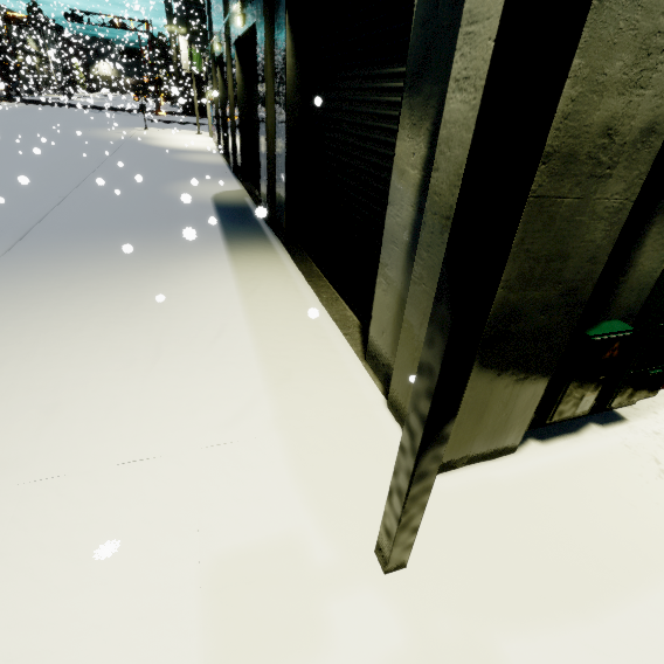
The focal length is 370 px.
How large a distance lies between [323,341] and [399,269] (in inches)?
64.8

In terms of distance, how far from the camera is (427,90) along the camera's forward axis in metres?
3.16

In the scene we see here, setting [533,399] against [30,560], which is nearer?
[30,560]

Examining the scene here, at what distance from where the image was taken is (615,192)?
7.49 feet

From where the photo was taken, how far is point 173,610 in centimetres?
232

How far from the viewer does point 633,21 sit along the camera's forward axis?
5.82 ft

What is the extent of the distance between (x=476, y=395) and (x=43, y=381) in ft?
14.2

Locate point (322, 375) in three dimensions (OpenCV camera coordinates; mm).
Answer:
(-108, 526, 4451)

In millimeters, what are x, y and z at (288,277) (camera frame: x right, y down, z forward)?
(-789, -992, 6929)

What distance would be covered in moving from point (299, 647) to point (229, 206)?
1091 cm

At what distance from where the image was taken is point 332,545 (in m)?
2.71

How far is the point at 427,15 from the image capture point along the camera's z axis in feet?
10.0

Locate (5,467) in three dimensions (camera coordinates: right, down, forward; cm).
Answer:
(-266, 111, 314)

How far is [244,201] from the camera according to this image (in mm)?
11836

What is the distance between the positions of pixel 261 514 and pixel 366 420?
142cm

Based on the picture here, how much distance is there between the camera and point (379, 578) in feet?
8.31

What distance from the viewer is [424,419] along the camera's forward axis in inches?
72.0

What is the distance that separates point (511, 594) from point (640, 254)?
2806 mm

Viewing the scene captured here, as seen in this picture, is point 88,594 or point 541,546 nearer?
point 88,594

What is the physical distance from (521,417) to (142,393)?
3762 mm

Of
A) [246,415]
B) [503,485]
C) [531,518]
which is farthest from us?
[246,415]

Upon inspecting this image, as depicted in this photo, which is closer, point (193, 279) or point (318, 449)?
point (318, 449)

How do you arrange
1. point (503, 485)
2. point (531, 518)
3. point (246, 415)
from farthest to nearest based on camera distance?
point (246, 415) → point (503, 485) → point (531, 518)
